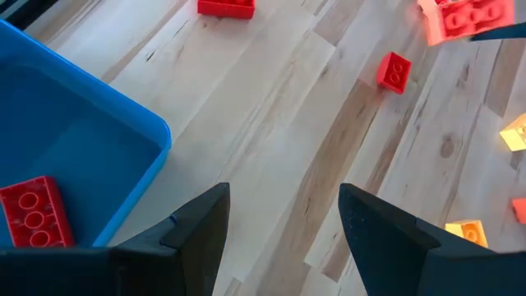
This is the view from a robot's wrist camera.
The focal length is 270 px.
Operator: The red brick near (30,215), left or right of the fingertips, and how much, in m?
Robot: Left: 0.198 m.
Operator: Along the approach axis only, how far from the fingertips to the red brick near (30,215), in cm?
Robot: 8.4 cm.
